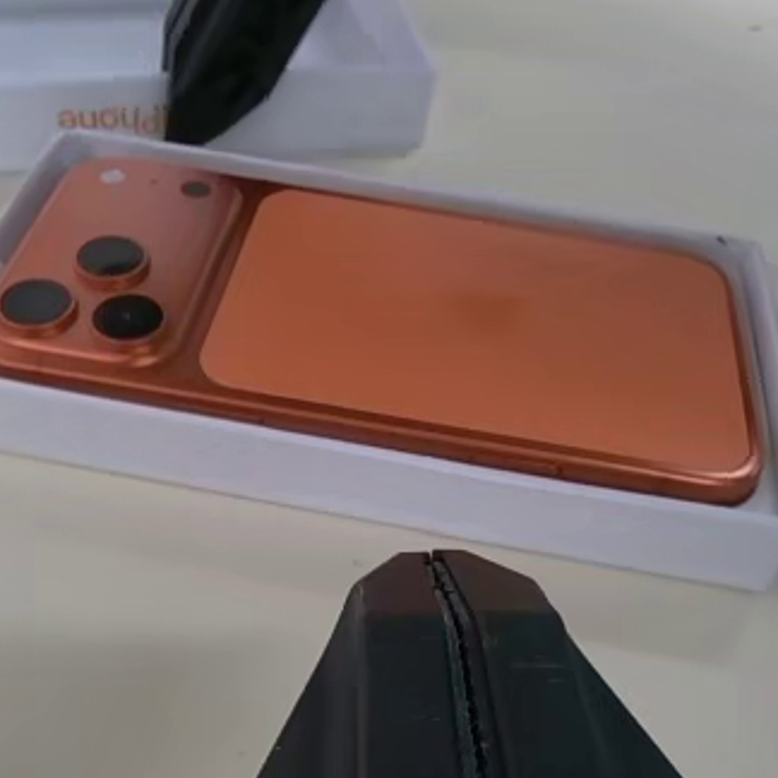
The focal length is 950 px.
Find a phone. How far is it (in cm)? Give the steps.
Position in the image: (527, 349)
Edge pixels: (13, 259), (752, 386)
Apparent size = √((752 - 13)² + (386 - 259)²) = 750 px
True size ≈ 15.2 cm
Depth = focal length · true size / apparent size = 950 · 15.2 / 750 = 19.3 cm
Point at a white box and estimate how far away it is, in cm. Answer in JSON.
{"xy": [666, 536], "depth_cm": 17.9}
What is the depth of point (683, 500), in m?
0.173
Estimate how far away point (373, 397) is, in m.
0.178
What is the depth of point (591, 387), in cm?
18.5
